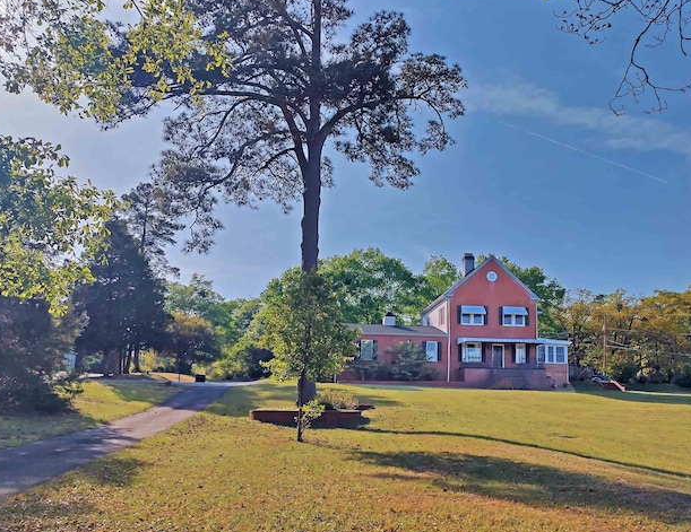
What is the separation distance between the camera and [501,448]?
12471 mm

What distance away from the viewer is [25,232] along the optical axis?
540cm

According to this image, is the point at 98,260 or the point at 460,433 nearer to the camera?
the point at 98,260

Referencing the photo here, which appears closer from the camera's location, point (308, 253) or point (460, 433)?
point (460, 433)

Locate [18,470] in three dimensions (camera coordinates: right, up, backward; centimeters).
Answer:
(-499, -312, -896)

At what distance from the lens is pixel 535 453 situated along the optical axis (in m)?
12.0

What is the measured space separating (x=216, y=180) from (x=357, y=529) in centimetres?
1541

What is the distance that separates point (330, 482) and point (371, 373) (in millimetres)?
31386

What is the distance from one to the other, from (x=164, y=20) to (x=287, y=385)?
2864 centimetres

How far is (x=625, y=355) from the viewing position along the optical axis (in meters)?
48.8

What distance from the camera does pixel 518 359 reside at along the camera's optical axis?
141 feet

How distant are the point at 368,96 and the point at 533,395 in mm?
19335

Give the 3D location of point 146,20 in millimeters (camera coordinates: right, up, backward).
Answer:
(-2032, 2507, -5983)

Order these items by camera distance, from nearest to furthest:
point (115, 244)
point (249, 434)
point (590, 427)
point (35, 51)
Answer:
point (35, 51), point (249, 434), point (590, 427), point (115, 244)

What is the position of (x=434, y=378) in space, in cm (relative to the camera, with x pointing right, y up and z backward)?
(625, -791, -4076)

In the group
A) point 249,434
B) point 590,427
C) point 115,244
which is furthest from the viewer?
point 115,244

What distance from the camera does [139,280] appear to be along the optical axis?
132 ft

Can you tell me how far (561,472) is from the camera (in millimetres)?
9765

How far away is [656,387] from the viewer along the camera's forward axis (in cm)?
4557

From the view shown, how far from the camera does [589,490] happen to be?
8.46 metres

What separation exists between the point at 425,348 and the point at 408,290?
829 inches

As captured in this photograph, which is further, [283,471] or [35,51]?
[283,471]

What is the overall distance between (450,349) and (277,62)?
99.3 ft
